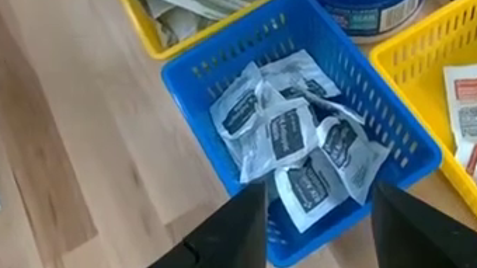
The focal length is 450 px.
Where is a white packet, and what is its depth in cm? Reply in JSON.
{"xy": [312, 191], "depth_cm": 28.2}
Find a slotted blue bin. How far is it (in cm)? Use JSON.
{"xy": [291, 25], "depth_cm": 32.8}
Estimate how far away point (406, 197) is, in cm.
9.4
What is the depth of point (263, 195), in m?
0.097
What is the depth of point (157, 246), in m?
0.312
